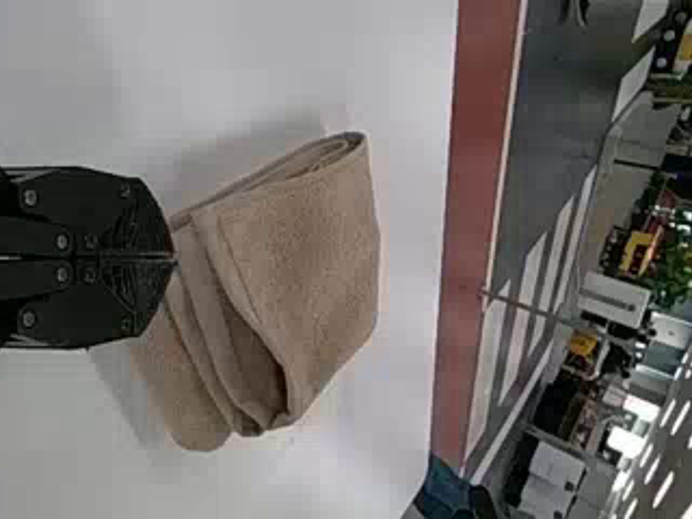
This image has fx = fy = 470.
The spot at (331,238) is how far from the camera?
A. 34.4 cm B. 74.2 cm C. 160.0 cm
A.
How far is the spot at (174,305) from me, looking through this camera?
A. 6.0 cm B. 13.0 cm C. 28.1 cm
C.
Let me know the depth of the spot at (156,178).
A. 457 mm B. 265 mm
B.
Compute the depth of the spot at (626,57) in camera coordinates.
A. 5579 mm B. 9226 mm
A.
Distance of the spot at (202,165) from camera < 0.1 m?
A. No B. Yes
A.
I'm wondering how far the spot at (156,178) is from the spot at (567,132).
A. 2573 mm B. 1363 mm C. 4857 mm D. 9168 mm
C.
